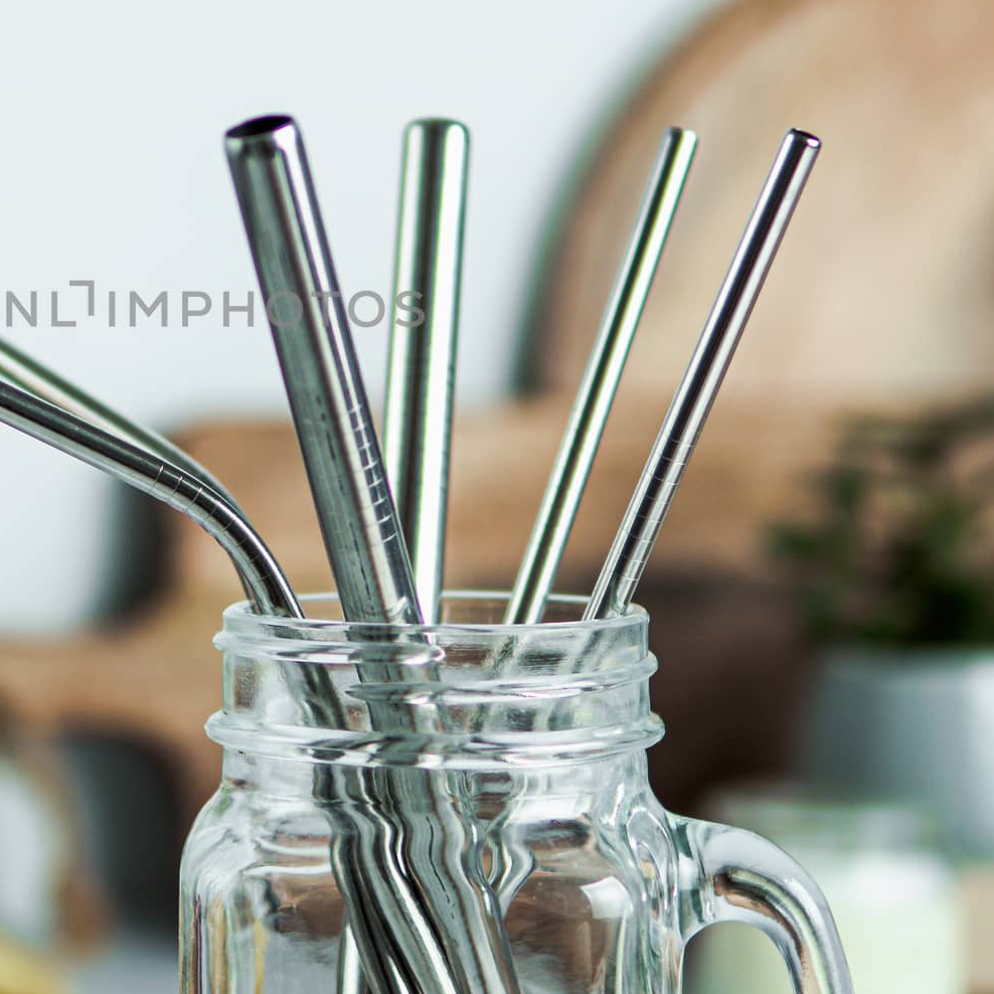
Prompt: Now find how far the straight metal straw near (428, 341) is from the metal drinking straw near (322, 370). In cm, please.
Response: 4.6 centimeters

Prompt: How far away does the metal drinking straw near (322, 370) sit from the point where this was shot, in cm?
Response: 41.9 centimeters

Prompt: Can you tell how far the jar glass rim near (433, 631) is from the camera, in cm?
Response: 43.5 centimeters

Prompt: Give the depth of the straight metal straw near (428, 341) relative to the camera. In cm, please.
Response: 46.1 centimeters

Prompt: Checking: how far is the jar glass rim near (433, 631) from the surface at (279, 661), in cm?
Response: 2.7 centimeters

